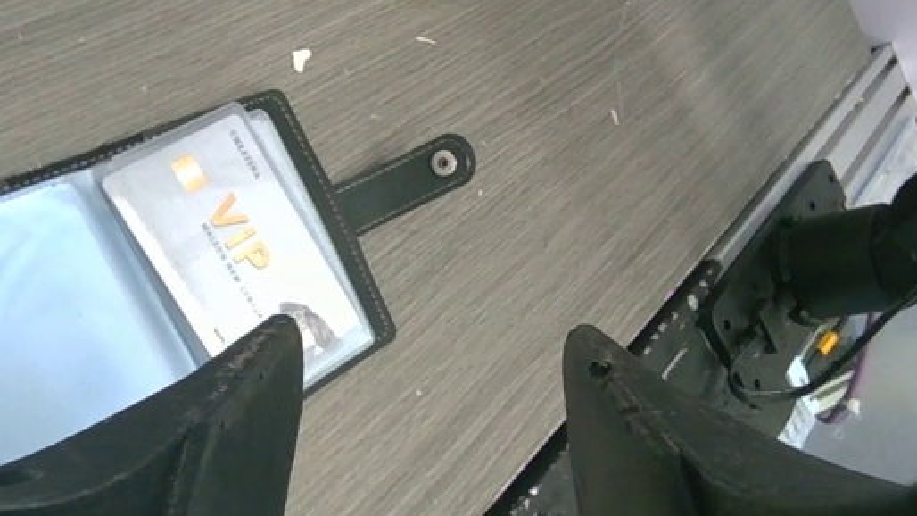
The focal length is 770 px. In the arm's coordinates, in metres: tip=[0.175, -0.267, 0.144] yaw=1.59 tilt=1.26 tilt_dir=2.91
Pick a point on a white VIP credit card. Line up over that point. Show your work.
White VIP credit card: pixel (198, 195)
Going straight down, the gripper lands at: (188, 392)
Error right in the picture ≈ -0.008 m
Error up in the picture ≈ 0.062 m
Picture right, in the arm's axes = (cos(yaw), sin(yaw)) = (cos(1.59), sin(1.59)) = (-0.019, 1.000)
Picture up, in the arm's axes = (-sin(yaw), cos(yaw)) = (-1.000, -0.019)
Move = error right × picture right + error up × picture up = -0.008 × (-0.019, 1.000) + 0.062 × (-1.000, -0.019) = (-0.062, -0.009) m
Target = tip + move = (0.175, -0.267) + (-0.062, -0.009) = (0.113, -0.276) m
Length of the move = √((-0.062)² + (-0.009)²) = 0.063 m
Already lined up (within 0.02 m)? 0.063 ≥ 0.02, so no
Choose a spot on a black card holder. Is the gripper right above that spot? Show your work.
Black card holder: pixel (429, 172)
Going straight down, the gripper lands at: (188, 392)
Error right in the picture ≈ 0.076 m
Error up in the picture ≈ 0.087 m
Picture right, in the arm's axes = (cos(yaw), sin(yaw)) = (cos(1.59), sin(1.59)) = (-0.019, 1.000)
Picture up, in the arm's axes = (-sin(yaw), cos(yaw)) = (-1.000, -0.019)
Move = error right × picture right + error up × picture up = 0.076 × (-0.019, 1.000) + 0.087 × (-1.000, -0.019) = (-0.088, 0.074) m
Target = tip + move = (0.175, -0.267) + (-0.088, 0.074) = (0.087, -0.193) m
Length of the move = √((-0.088)² + 0.074²) = 0.115 m
Lined up (within 0.02 m)? 0.115 ≥ 0.02, so no
